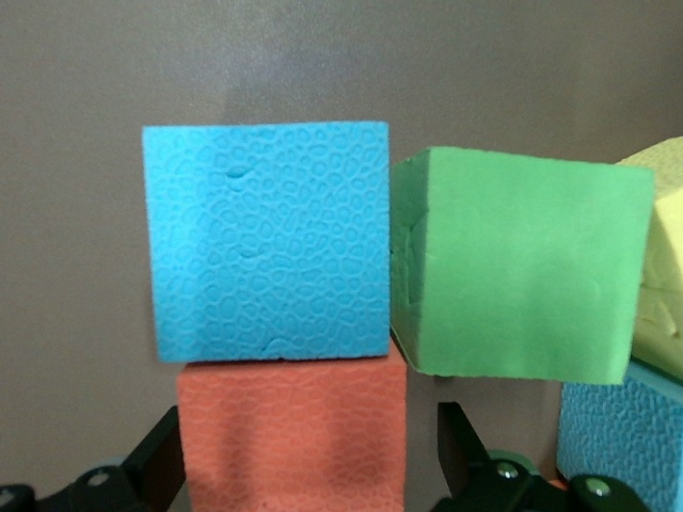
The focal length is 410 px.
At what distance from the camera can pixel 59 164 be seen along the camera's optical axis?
0.155 meters

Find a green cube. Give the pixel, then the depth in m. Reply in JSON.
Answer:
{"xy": [512, 267], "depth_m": 0.108}

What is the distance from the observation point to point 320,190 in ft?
0.332

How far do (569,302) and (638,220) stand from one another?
0.092 feet

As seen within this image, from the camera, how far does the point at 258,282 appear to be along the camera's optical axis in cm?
10.3

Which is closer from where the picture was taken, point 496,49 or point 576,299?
point 576,299

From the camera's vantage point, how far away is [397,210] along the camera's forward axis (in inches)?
5.10

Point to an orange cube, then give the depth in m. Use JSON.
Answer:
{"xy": [294, 436], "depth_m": 0.106}

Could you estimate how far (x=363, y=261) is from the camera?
10.4 centimetres

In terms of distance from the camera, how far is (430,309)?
108mm

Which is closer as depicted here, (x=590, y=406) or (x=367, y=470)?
(x=367, y=470)

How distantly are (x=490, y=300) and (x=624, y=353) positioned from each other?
0.138 ft

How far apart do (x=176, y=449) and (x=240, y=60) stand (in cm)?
13.9

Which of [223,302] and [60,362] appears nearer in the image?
[223,302]

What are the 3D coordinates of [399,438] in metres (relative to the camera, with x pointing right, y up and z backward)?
(0.015, -0.048, -0.108)

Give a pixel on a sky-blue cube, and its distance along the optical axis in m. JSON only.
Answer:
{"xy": [266, 241], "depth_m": 0.102}

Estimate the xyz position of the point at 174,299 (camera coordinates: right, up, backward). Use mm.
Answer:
(-42, -10, -102)

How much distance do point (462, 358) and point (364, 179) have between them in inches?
2.13

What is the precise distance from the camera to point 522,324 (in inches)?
4.32

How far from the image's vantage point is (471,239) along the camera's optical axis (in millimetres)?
106
